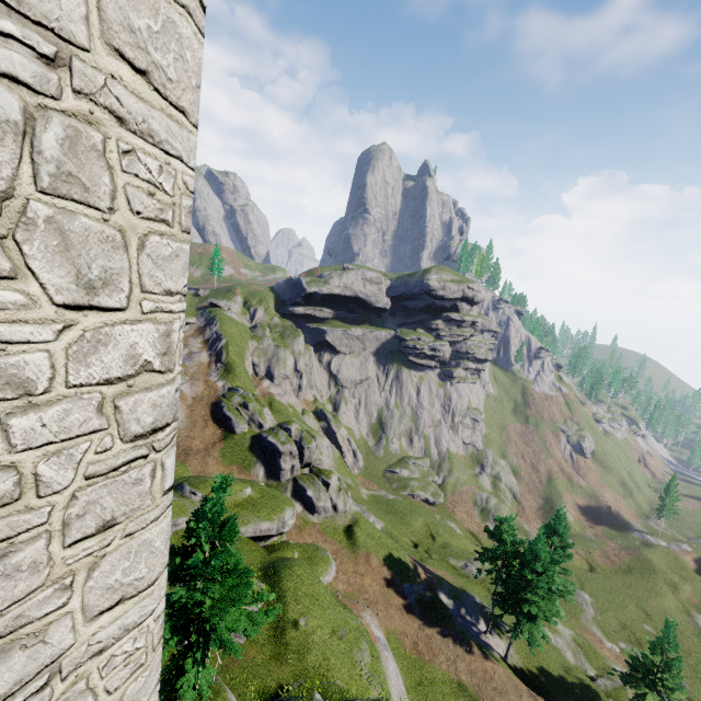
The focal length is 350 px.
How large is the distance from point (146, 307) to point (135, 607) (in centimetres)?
328

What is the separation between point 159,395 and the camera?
359cm

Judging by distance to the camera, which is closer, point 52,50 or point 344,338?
point 52,50

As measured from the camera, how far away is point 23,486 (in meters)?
2.64

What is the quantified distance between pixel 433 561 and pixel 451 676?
54.3ft

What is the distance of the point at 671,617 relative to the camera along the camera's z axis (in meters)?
49.5

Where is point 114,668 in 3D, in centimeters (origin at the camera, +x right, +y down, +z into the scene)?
(-251, 338, 372)

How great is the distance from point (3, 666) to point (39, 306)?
2850mm

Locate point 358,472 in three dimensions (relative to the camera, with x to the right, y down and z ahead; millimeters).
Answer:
(1551, 23062, 66188)

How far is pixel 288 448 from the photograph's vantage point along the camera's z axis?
4088 cm

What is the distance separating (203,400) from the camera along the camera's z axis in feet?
157

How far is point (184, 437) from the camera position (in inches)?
1677

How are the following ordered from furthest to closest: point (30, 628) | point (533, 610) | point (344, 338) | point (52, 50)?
point (344, 338) → point (533, 610) → point (30, 628) → point (52, 50)

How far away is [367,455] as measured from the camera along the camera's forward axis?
231ft

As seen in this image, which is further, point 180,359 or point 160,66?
point 180,359

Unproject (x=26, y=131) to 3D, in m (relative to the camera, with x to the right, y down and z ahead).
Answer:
(-2.10, -1.42, 2.28)

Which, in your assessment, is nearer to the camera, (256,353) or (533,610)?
(533,610)

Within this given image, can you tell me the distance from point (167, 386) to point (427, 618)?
4013 centimetres

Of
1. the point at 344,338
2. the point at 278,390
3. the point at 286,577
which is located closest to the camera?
the point at 286,577

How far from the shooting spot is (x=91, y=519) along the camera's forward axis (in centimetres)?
318

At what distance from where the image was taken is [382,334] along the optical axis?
258ft

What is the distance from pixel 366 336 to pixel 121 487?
74837mm

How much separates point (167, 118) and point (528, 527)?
8256cm
